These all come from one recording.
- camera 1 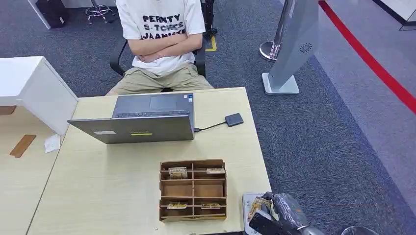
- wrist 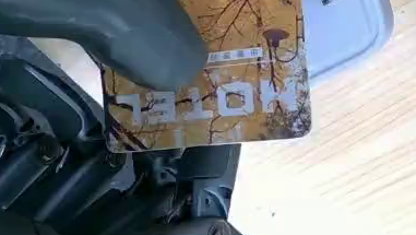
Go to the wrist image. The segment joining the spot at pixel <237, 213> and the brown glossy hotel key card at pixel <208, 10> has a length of 15.8 cm.
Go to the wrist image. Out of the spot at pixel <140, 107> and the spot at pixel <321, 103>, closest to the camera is the spot at pixel <140, 107>.
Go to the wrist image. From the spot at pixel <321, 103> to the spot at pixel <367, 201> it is 7.9 cm.
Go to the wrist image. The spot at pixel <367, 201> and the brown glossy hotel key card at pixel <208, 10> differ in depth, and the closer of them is the brown glossy hotel key card at pixel <208, 10>.
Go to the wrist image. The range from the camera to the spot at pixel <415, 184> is 25.2 cm.
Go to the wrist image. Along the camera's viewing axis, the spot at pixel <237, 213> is 25.0 cm out.
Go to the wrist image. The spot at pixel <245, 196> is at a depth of 24.3 cm.
